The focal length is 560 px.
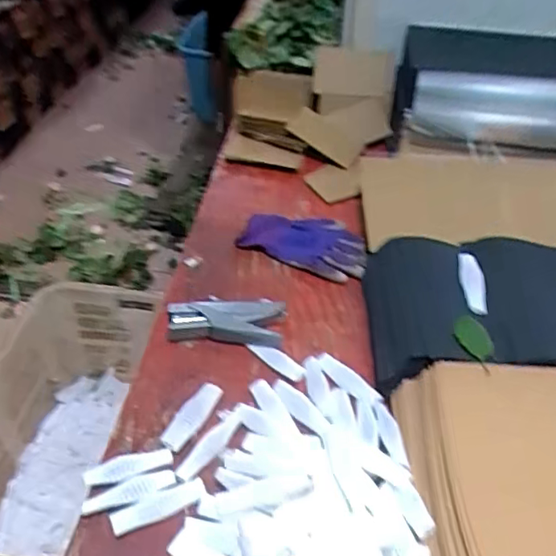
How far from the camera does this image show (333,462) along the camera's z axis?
22.33 inches

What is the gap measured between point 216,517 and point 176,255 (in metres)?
1.62

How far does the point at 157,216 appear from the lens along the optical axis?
2.23 meters

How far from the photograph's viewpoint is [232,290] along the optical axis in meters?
0.81

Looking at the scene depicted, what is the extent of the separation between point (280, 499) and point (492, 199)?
0.71 meters

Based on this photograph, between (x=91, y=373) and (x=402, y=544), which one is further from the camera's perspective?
(x=91, y=373)

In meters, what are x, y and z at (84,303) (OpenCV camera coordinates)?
(-0.510, 0.067, 1.486)

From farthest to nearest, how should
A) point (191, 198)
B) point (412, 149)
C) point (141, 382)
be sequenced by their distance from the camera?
point (191, 198) > point (412, 149) > point (141, 382)

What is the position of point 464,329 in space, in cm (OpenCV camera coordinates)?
(20.5, 5.7, 61.8)

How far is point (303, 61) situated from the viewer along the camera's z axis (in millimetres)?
1322

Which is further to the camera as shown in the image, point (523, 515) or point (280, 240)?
point (280, 240)

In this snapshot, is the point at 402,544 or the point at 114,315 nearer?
the point at 402,544

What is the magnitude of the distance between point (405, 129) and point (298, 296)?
0.37 m

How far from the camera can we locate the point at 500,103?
3.040ft

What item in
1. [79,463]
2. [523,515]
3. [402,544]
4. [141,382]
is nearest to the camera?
[402,544]

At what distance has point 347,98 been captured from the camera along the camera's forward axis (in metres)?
1.12

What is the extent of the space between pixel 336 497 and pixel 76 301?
3.757ft

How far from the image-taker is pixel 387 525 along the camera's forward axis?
509 millimetres

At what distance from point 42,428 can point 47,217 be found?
111.8 cm

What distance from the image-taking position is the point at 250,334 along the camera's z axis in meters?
0.71

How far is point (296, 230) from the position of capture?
2.819ft

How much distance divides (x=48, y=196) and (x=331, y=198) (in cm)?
175.8

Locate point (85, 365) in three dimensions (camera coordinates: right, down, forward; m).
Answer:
(-0.562, 0.257, 1.643)
